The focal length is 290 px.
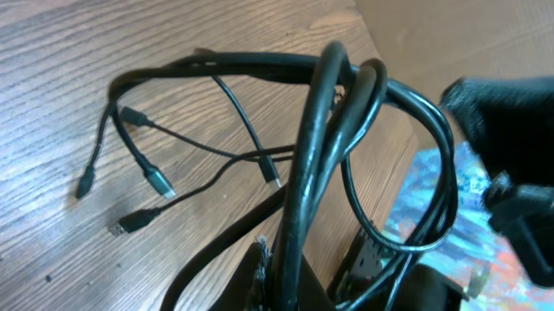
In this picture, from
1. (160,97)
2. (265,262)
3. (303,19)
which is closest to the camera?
(265,262)

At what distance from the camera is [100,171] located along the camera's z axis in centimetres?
27.3

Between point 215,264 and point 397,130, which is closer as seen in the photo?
point 215,264

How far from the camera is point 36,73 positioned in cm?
25.5

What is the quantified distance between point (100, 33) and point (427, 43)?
2.241ft

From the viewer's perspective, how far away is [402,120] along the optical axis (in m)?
0.773

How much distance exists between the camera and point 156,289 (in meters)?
0.285

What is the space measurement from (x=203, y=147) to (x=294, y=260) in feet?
0.977

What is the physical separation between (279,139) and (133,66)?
0.715 feet

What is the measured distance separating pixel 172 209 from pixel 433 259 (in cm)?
104.8

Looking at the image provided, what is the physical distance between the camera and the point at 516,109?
0.546 feet

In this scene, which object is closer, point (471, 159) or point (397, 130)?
point (397, 130)

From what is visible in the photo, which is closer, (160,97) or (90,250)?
(90,250)

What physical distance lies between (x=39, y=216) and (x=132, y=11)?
23.4 centimetres

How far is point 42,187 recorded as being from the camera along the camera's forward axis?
0.242 metres

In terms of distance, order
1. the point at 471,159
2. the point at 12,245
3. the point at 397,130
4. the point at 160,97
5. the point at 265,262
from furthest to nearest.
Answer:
the point at 471,159 > the point at 397,130 > the point at 160,97 > the point at 12,245 > the point at 265,262

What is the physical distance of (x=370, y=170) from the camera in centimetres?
60.8

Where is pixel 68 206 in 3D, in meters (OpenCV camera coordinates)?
(-0.182, 0.045, 0.251)

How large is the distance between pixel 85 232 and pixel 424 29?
759 millimetres

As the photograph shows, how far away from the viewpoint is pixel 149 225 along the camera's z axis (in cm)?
29.3

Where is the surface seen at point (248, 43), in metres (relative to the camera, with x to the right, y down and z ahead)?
(-0.043, -0.170, 0.441)

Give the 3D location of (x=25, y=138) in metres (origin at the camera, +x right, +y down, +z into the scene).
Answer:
(-0.210, -0.014, 0.241)

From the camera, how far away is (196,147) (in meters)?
0.346
